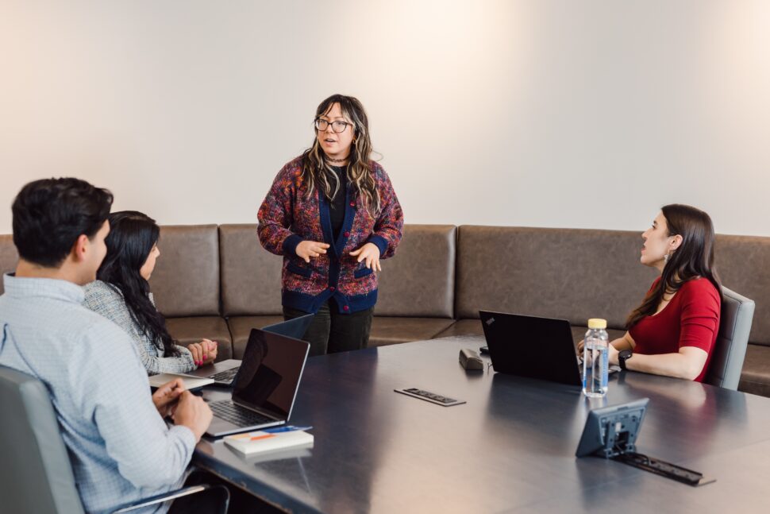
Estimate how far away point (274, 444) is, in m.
1.843
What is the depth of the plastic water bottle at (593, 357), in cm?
235.4
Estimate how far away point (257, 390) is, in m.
2.100
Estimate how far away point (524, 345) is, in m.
2.453
